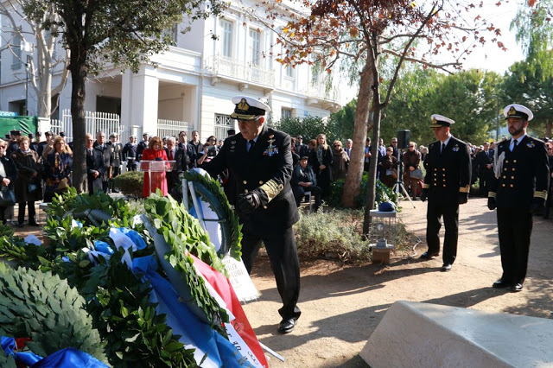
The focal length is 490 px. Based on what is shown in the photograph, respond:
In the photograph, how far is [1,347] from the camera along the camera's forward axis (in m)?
1.53

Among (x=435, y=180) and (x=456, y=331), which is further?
(x=435, y=180)

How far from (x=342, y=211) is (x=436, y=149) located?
12.8ft

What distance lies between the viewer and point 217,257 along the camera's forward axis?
275 cm

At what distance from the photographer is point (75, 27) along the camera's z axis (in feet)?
28.4

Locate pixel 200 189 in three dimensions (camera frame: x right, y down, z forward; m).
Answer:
(-0.53, 0.04, 3.48)

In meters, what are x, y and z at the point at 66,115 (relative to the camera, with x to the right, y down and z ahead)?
(-8.40, -2.74, 19.77)

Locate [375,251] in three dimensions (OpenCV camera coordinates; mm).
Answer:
(1455, 998, 7277)

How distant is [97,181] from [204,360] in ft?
33.8

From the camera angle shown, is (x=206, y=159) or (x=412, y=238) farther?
(x=206, y=159)

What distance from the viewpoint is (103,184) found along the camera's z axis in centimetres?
1311

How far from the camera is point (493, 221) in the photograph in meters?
11.9

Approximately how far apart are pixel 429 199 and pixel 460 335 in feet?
15.8

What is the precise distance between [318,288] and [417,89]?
1472 cm

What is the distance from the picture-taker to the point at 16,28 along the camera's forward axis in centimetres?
2048

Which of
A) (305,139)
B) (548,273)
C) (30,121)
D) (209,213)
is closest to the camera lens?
(209,213)

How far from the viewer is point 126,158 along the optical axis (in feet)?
59.2

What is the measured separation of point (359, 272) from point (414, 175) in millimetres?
10884

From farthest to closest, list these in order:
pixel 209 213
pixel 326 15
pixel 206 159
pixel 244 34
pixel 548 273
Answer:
1. pixel 244 34
2. pixel 206 159
3. pixel 326 15
4. pixel 548 273
5. pixel 209 213

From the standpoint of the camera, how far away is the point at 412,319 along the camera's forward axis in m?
3.39

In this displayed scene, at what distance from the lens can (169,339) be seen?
215 centimetres

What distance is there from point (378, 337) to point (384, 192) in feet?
27.3

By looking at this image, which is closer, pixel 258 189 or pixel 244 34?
pixel 258 189
